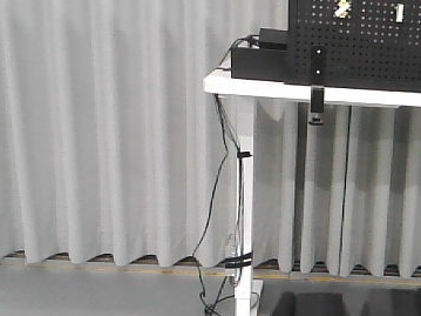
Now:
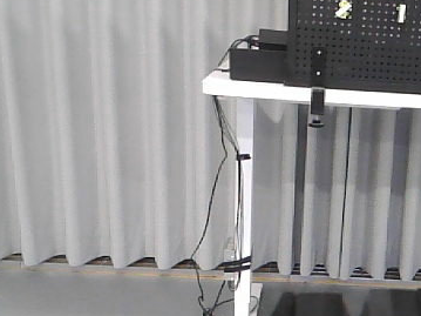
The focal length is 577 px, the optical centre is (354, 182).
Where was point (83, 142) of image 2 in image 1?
[85, 141]
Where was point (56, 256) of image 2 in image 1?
[59, 254]
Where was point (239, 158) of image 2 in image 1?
[240, 155]
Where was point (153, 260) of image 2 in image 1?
[154, 257]
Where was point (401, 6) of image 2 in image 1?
[399, 6]
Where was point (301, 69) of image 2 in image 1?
[301, 68]
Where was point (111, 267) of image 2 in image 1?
[113, 264]
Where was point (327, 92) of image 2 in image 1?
[327, 90]
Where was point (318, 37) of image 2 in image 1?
[317, 36]
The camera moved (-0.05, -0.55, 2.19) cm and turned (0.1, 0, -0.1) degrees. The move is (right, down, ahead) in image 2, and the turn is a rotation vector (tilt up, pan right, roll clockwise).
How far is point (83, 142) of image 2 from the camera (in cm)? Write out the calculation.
Match in image 1: (85, 141)
Lens distortion: small
Corrected for the turn = (85, 141) rotated by (-0.1, 0, 0.1) degrees = (85, 142)
Parallax in x = 85 - 83 = 2 px, too small to triangulate
Depth: about 204.7 cm
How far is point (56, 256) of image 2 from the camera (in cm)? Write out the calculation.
Match in image 1: (59, 254)
Lens distortion: small
Corrected for the turn = (59, 254) rotated by (-0.1, 0, 0.1) degrees = (59, 255)
Parallax in x = 59 - 56 = 3 px, too small to triangulate
Depth: about 218.3 cm
